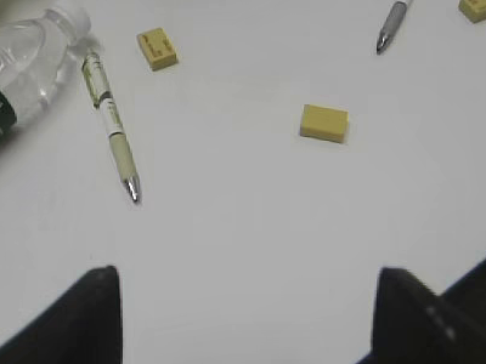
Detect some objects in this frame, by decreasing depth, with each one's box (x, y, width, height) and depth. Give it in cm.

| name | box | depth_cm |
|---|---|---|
| small yellow block | [137, 28, 42, 42] | 45.7 |
| pen | [83, 51, 59, 153] | 44.2 |
| small yellow block | [300, 104, 49, 39] | 41.5 |

